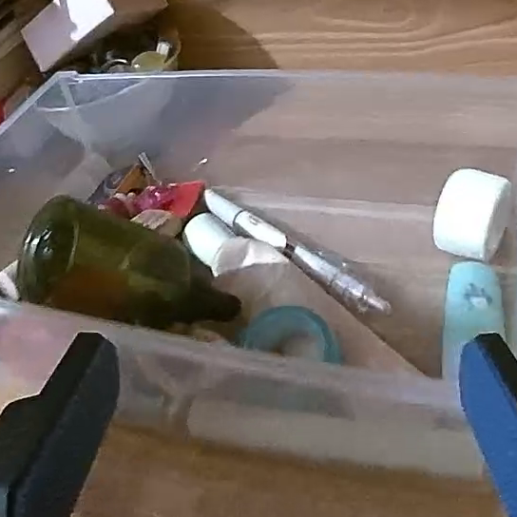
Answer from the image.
After mirroring the image left-to-right, would the teal tape roll at pixel (294, 334) sit to the right or left of the white tape roll at pixel (472, 215)?
Answer: Right
For a person facing the camera, which one is on their right, the white tape roll at pixel (472, 215) or the teal tape roll at pixel (294, 334)?
Answer: The teal tape roll
